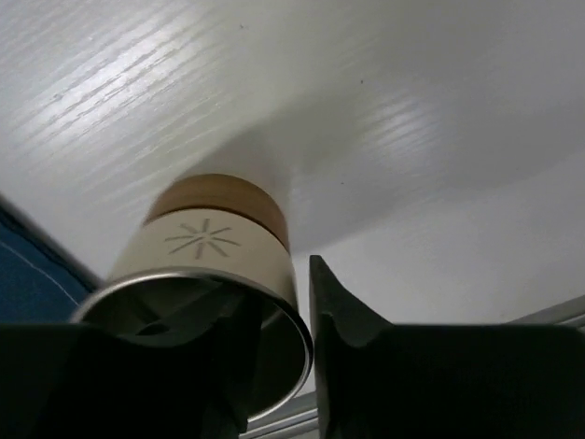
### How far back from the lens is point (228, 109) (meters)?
Roughly 0.158m.

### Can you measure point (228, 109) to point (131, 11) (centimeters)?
About 5.0cm apart.

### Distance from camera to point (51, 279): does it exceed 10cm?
yes

